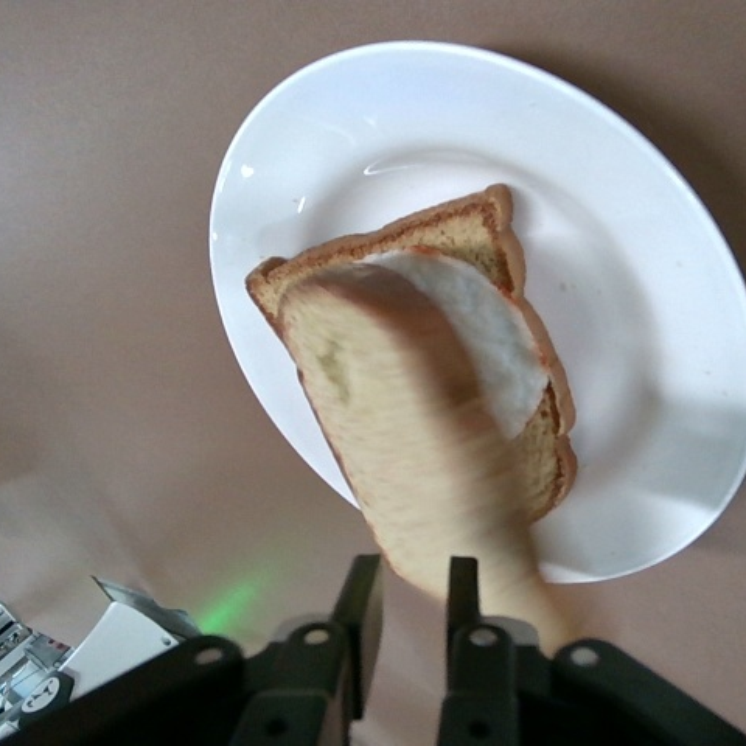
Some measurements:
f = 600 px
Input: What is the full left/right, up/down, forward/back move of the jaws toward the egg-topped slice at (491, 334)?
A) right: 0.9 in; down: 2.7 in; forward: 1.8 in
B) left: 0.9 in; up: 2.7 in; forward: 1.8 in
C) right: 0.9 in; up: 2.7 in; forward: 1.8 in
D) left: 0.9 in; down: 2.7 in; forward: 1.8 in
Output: C)
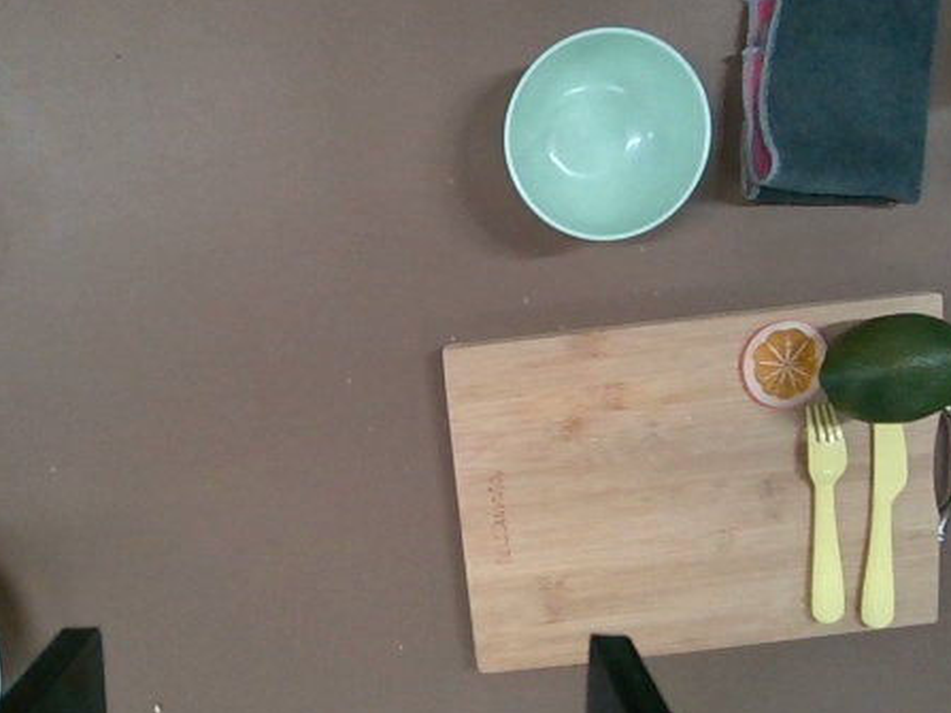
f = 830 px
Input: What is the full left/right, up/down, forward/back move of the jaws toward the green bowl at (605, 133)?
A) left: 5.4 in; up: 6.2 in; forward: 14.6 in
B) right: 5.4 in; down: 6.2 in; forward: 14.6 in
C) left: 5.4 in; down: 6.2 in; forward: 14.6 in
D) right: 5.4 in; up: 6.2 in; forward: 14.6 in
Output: D)
